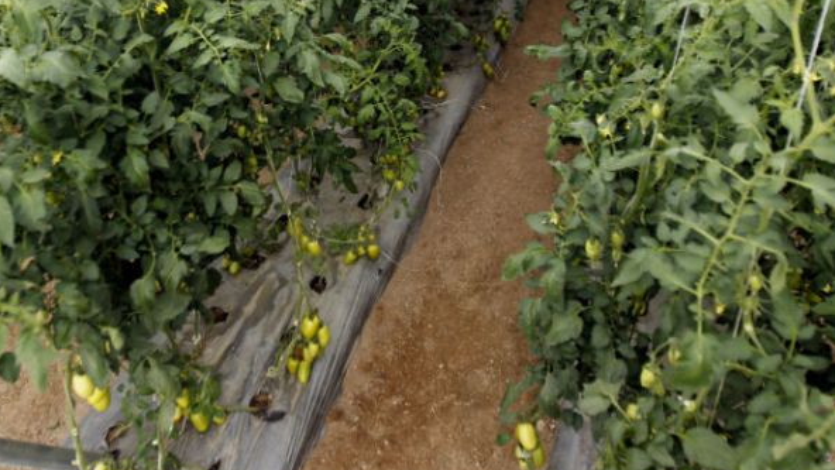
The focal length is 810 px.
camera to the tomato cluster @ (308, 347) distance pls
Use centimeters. About 165.8 cm.
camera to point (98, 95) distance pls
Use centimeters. About 113.9 cm.
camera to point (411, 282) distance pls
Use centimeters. About 205.6 cm.
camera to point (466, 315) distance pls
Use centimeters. About 197.6 cm.
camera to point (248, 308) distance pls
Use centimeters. About 175.4 cm.
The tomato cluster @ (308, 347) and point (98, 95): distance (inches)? About 29.1 in.
